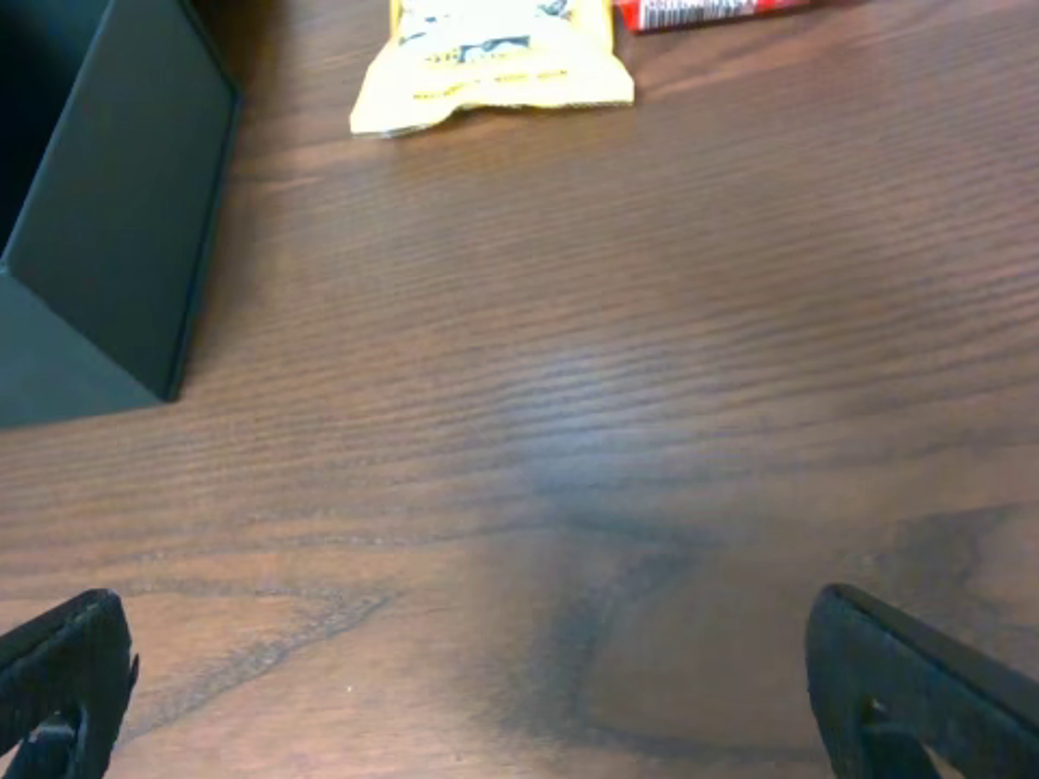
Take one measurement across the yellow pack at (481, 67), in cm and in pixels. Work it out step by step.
Actual size ≈ 10.1 cm
Opposite edges: (371, 67), (622, 67)
Size in pixels = 622 − 371 = 251 px
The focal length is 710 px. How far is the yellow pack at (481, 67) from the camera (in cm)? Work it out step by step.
Depth = focal length × actual size / size in pixels = 710 × 10.1 / 251 = 28.6 cm
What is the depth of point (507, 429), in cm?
21.5
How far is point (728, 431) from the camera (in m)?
0.197
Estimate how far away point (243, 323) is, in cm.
26.6
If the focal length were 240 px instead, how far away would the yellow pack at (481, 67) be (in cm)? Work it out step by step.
Depth = focal length × actual size / size in pixels = 240 × 10.1 / 251 = 9.7 cm
